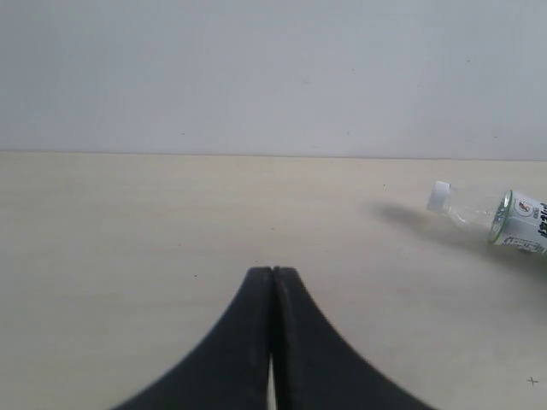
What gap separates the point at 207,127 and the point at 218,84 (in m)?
0.068

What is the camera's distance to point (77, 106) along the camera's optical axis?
1.876 feet

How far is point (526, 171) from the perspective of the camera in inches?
27.25

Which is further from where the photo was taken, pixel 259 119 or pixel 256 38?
pixel 259 119

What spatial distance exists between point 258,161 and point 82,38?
0.925 ft

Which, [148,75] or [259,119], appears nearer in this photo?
[148,75]

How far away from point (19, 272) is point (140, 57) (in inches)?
11.40

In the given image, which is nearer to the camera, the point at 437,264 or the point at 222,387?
the point at 222,387

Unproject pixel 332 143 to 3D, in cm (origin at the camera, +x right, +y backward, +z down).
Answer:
(9.5, -65.6, -6.7)

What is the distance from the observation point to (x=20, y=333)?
368mm

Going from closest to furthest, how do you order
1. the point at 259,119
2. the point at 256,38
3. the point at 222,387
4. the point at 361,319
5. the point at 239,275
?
the point at 222,387, the point at 361,319, the point at 239,275, the point at 256,38, the point at 259,119

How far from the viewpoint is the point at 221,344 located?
77 mm

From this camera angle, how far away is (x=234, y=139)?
0.631m

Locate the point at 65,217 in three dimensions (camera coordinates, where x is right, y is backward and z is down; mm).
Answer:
(-241, -496, 37)

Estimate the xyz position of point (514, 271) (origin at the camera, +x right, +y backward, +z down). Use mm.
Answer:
(282, -493, 99)

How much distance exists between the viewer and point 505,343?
1.338ft

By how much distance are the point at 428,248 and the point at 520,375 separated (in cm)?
16.4

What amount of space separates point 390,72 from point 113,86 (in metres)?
0.379

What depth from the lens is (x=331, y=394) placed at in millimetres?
62

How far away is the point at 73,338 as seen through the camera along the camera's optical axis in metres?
0.369

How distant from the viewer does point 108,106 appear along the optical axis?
577 mm

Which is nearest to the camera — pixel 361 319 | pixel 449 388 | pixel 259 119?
pixel 449 388

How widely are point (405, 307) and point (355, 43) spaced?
342 millimetres
